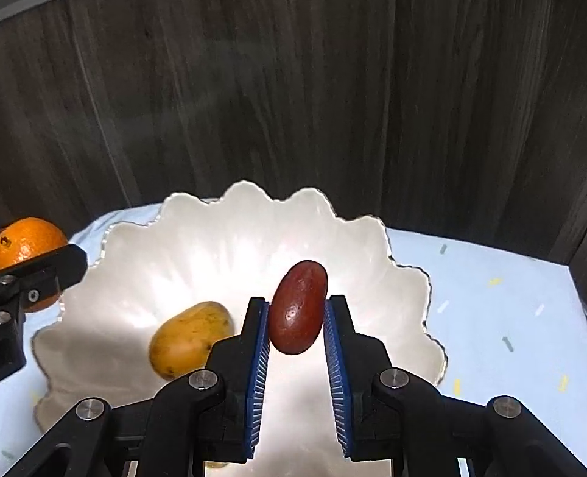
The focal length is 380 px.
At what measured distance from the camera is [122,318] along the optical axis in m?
0.289

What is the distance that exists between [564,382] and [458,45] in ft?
1.272

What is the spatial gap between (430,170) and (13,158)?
1.965ft

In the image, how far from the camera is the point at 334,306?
11.4 centimetres

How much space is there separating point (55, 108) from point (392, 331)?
0.446 metres

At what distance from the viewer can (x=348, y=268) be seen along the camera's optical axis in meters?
0.297

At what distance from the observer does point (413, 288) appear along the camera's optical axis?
24.6cm

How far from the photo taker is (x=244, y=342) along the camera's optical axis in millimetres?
98

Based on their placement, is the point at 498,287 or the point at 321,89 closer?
the point at 498,287

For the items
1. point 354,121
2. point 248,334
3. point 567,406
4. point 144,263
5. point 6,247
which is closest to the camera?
point 248,334

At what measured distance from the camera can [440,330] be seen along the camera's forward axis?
0.289 metres

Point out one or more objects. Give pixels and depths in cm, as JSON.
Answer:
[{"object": "yellow mango", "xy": [188, 339], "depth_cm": 25.3}, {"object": "dark red oval fruit", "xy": [299, 314], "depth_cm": 11.4}, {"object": "bowl", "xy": [351, 253], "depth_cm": 29.5}, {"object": "light blue cloth", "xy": [503, 320], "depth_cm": 28.6}]

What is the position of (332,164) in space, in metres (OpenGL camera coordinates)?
(0.065, 0.123, -0.620)

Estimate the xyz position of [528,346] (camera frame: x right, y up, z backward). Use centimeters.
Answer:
(19.7, -9.5, -26.3)

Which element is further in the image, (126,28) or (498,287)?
(126,28)

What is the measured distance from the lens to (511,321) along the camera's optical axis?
0.283 meters

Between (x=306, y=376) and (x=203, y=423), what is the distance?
20.9 cm

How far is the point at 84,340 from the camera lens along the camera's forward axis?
25.6 centimetres
